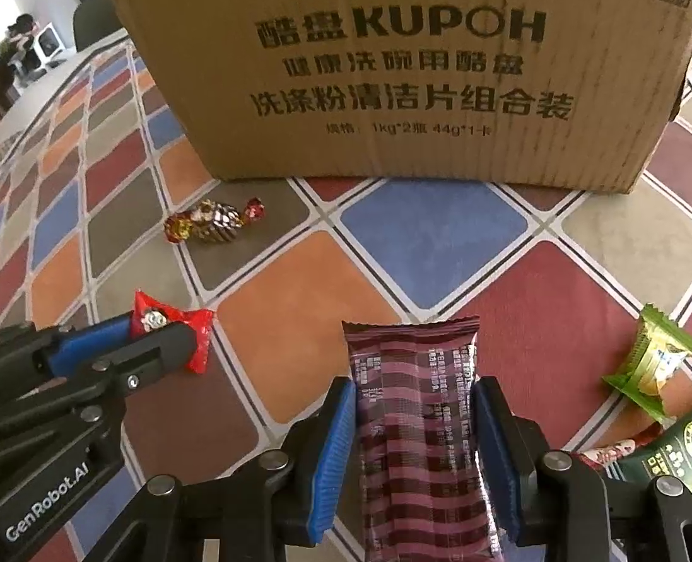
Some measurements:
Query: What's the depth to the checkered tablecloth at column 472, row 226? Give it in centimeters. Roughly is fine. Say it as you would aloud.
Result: Seventeen centimetres.
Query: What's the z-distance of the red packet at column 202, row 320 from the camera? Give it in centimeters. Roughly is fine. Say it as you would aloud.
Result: Sixteen centimetres.
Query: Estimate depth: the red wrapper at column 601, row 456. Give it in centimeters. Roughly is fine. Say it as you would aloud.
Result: Nine centimetres.
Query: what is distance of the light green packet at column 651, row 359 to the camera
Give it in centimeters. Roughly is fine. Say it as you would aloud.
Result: Eleven centimetres.
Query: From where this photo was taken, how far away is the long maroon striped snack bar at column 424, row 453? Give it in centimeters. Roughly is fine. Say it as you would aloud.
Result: Ten centimetres.
